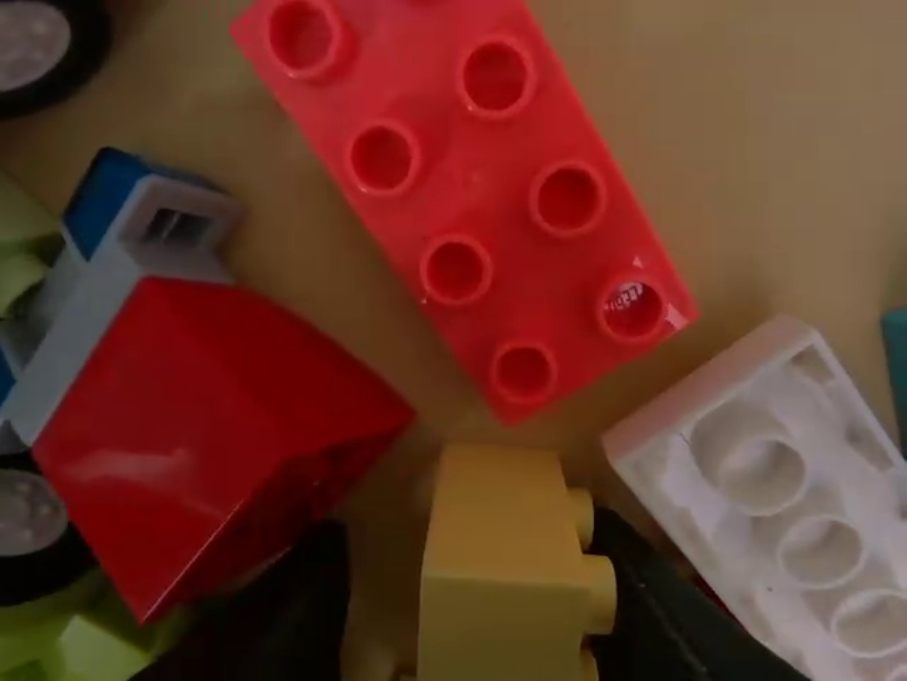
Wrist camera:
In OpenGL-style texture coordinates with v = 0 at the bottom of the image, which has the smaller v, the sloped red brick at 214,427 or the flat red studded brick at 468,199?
the sloped red brick
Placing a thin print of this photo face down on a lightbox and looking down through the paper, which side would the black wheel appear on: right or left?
right
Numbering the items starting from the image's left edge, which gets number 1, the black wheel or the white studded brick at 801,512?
the black wheel
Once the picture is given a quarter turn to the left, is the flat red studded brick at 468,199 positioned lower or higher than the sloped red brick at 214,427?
higher
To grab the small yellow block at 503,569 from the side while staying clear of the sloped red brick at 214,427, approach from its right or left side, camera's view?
right
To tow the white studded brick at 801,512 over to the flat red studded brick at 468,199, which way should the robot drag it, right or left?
left
